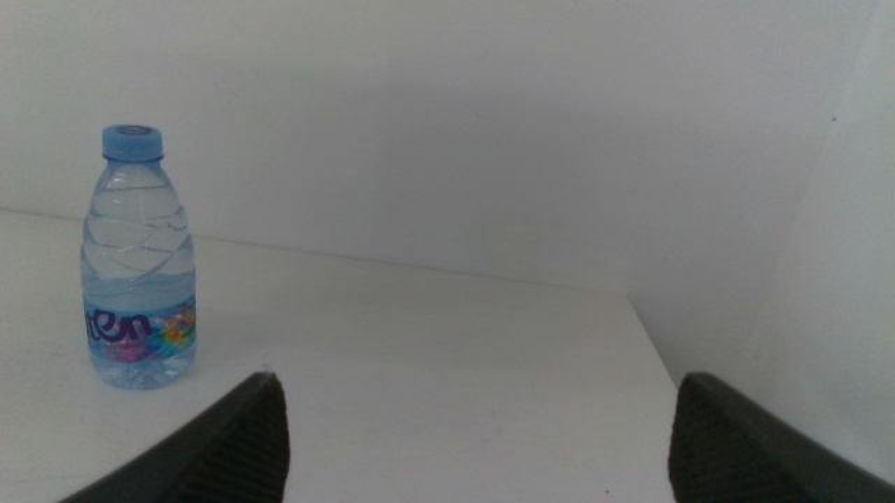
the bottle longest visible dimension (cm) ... 16.5
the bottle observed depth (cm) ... 38.1
